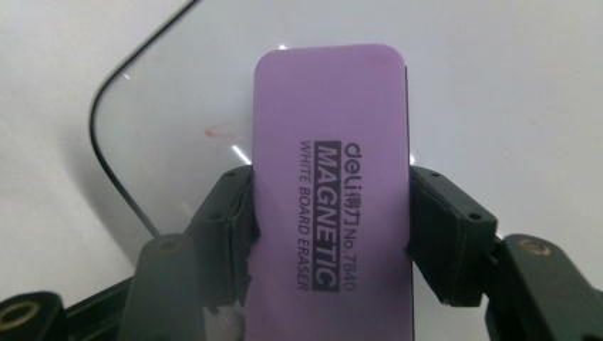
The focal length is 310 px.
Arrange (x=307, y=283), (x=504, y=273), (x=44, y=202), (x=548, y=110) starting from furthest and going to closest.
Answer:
(x=44, y=202), (x=548, y=110), (x=307, y=283), (x=504, y=273)

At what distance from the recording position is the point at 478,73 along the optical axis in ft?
0.394

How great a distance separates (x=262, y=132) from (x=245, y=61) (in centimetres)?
6.0

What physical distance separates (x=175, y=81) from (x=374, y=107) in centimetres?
9.5

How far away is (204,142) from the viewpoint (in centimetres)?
13.2

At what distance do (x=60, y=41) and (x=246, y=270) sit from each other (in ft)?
0.717

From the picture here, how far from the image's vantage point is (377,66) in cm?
8.8

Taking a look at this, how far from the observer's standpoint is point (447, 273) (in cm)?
6.9

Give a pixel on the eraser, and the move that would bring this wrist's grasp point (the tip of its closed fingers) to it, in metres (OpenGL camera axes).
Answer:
(330,176), offset (-0.001, 0.005, 0.028)

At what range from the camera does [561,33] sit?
0.388 feet

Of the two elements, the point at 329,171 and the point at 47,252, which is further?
the point at 47,252

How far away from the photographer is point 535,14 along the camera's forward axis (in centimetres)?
12.0

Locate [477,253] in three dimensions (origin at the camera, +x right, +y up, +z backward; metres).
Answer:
(0.038, -0.018, -0.066)

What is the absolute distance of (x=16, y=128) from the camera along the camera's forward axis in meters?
0.155

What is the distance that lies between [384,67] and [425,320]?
81 millimetres

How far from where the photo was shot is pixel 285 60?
0.300ft

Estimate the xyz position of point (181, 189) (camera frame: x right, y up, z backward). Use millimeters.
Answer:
(-51, -8, -131)

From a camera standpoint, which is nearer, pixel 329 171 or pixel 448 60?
pixel 329 171
